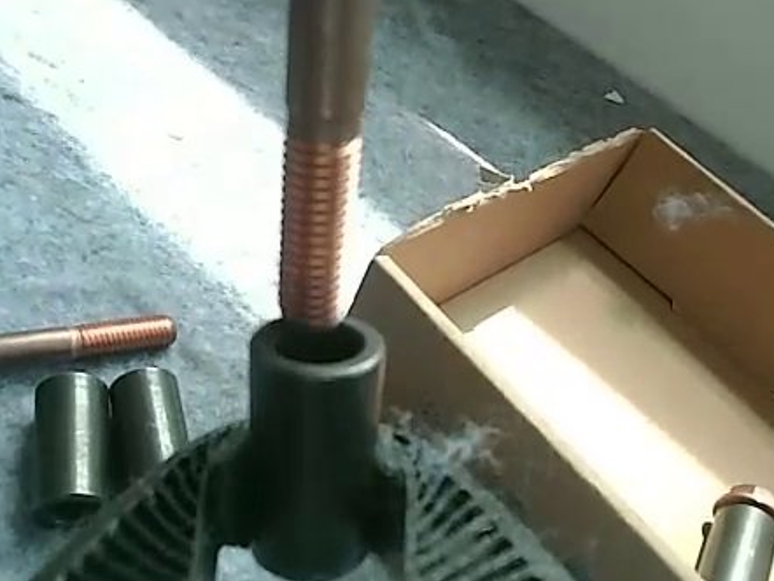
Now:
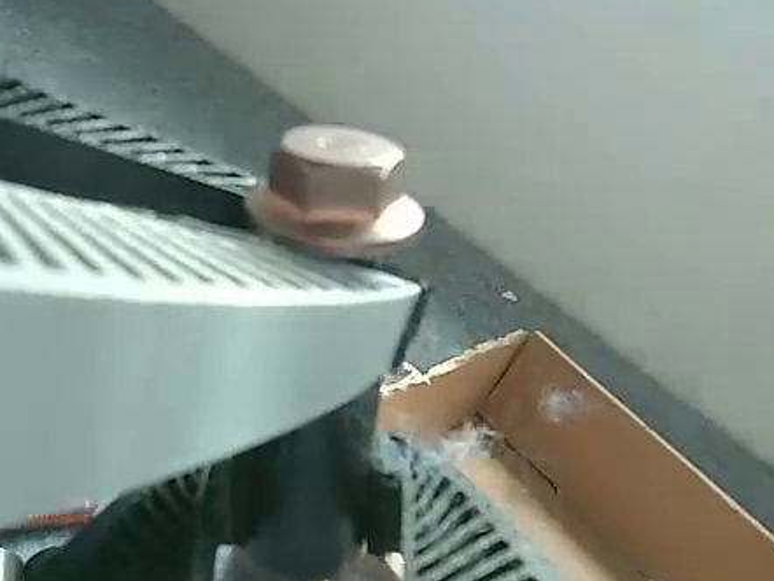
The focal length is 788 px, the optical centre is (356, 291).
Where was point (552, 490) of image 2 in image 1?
[666, 303]
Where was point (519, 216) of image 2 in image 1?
[630, 1]
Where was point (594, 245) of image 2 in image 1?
[720, 29]
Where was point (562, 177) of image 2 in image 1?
out of view
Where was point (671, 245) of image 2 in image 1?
out of view
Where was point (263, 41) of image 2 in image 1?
out of view
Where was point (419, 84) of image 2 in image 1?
out of view
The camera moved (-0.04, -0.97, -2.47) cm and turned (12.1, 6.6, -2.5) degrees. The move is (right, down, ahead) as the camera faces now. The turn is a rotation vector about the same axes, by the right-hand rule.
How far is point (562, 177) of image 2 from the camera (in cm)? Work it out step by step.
Match in image 1: out of view, so can't triangulate
Depth ≈ 47.3 cm
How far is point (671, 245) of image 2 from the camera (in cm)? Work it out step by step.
Match in image 1: out of view, so can't triangulate
Depth ≈ 44.8 cm
